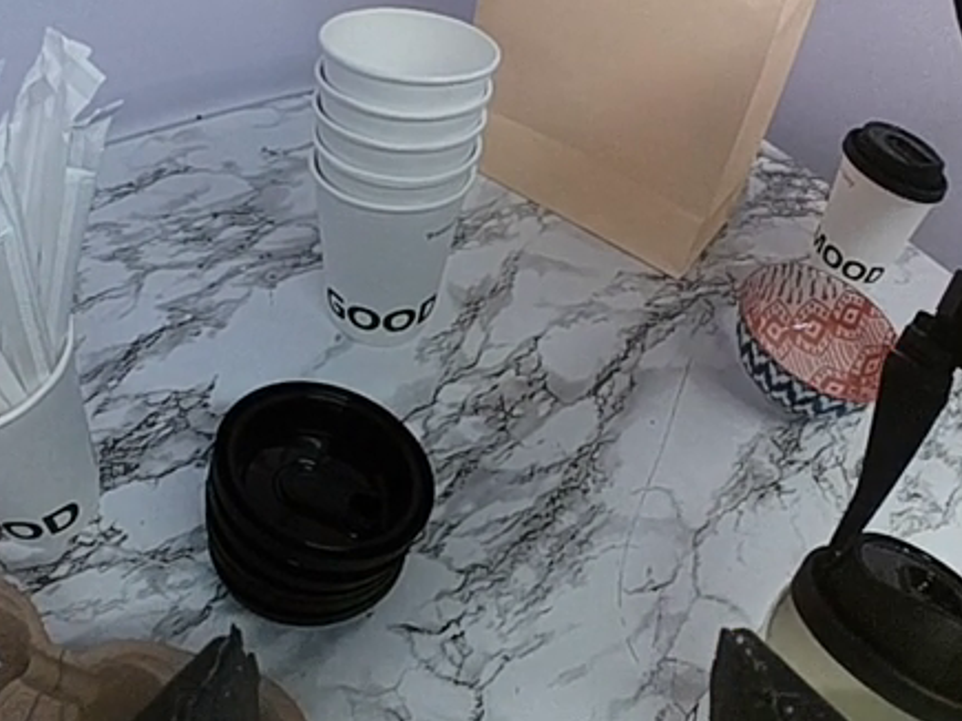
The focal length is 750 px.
gap fingertips the brown bag @ (653, 32) (centimeters) = 42.8
